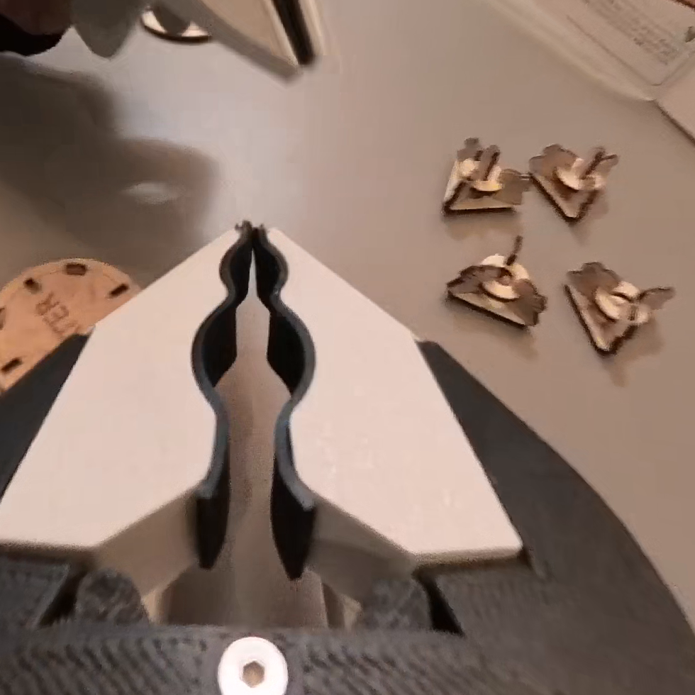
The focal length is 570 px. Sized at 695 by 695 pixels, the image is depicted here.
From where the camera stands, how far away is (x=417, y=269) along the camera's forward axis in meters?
0.215

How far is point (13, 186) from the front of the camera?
191 millimetres

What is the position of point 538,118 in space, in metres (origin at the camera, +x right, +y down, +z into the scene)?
(0.084, -0.106, 0.267)

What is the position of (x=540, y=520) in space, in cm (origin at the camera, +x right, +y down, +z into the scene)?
(2.1, 1.9, 7.5)

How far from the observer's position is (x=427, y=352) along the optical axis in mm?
97

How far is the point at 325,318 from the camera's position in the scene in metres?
0.100

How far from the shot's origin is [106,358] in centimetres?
8.6

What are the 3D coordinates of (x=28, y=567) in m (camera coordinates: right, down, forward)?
(-0.035, 0.024, 0.061)

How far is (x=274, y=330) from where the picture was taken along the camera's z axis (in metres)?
0.107

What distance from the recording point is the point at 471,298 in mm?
209

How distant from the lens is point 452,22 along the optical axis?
0.950ft

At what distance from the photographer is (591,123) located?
272mm
